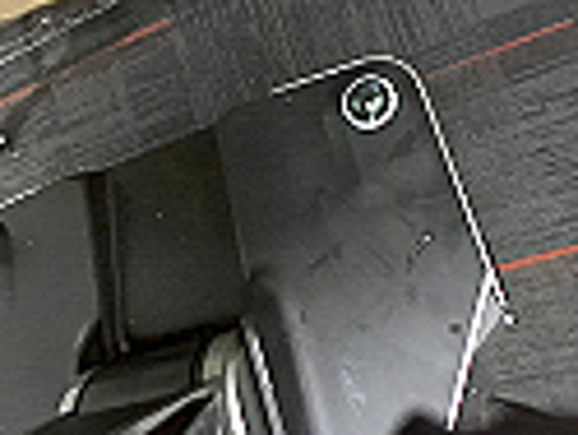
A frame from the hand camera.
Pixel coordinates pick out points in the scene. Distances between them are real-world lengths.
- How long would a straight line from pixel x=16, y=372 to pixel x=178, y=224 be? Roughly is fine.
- around 27 centimetres
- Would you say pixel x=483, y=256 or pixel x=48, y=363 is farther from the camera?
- pixel x=48, y=363
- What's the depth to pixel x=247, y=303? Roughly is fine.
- around 41 centimetres
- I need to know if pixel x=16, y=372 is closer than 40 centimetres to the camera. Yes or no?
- no
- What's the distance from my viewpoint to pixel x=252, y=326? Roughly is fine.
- around 38 centimetres
